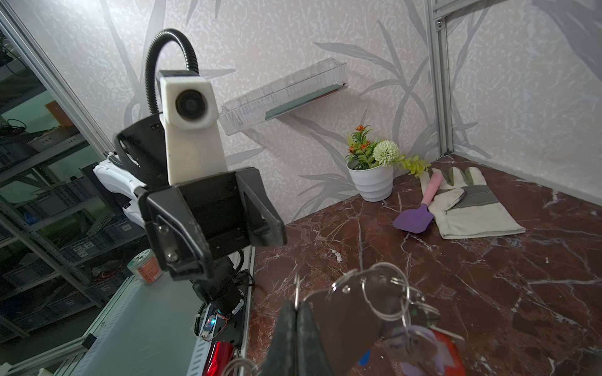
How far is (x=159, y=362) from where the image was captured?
473 mm

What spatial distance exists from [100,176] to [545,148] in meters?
0.909

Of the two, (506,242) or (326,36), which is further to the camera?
(326,36)

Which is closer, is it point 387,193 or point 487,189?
point 487,189

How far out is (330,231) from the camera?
24.24 inches

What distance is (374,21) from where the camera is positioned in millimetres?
602

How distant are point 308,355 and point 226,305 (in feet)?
1.562

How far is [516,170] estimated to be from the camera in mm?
546

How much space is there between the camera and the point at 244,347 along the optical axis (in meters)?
0.425

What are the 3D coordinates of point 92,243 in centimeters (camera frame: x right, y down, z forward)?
(-193.0, 48.6, 203.8)

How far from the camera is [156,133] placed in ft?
0.724

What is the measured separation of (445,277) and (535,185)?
31.6 centimetres

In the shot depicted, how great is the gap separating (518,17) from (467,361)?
612 mm

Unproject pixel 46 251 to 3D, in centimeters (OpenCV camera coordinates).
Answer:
(-239.7, 56.1, 205.2)

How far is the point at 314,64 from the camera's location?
629 mm

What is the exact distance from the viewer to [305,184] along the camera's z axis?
2.528 ft

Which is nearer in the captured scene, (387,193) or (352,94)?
(387,193)
